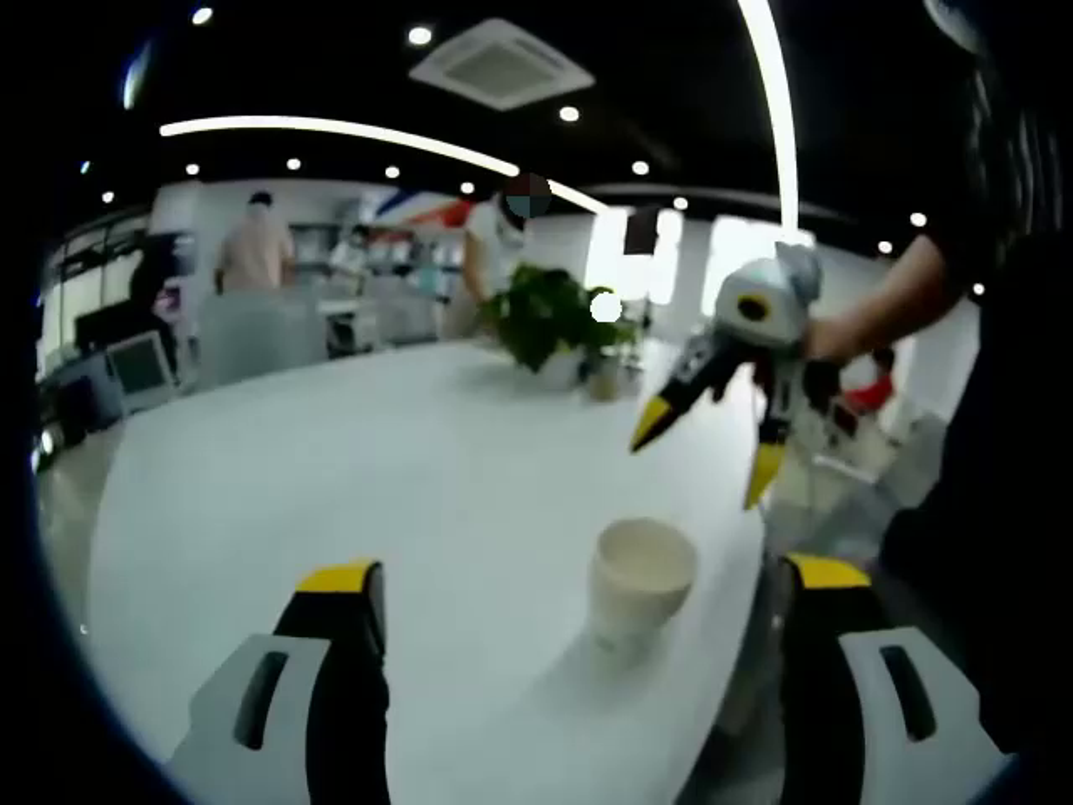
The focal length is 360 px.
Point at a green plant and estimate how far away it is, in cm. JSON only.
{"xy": [539, 317], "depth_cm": 76.8}
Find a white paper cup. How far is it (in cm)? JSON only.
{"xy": [642, 571], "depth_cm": 22.4}
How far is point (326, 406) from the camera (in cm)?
62.3
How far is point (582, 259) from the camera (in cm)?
537.4
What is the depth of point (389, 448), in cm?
51.6
